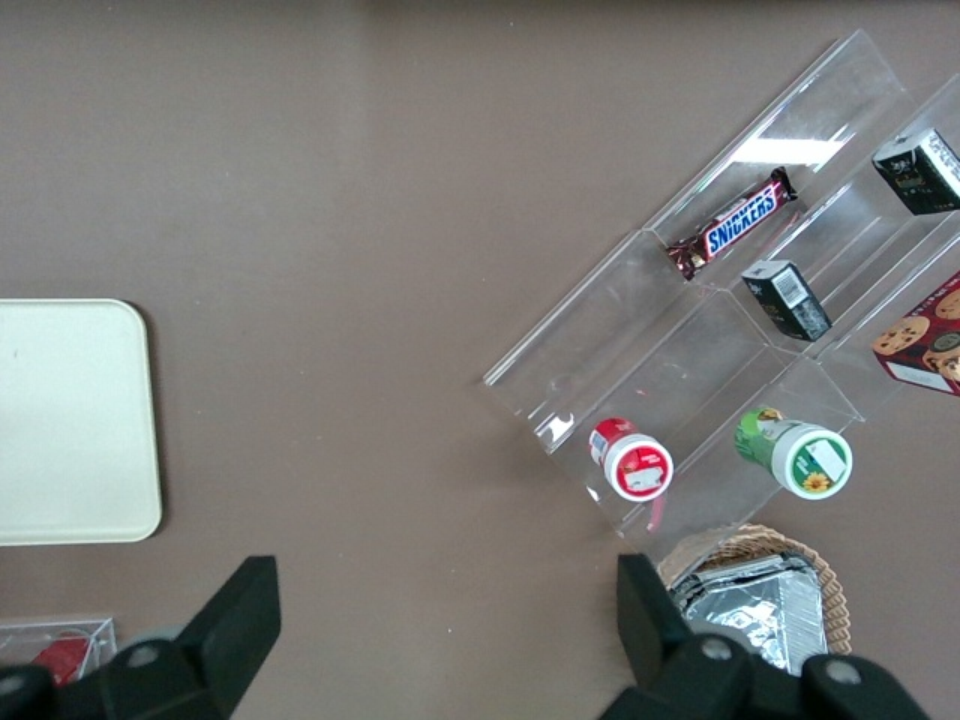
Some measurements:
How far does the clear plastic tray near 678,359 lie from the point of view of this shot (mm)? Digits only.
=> 629
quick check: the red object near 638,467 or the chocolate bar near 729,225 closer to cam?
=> red object
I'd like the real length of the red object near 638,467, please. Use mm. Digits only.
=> 77
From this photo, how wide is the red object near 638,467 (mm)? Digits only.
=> 45
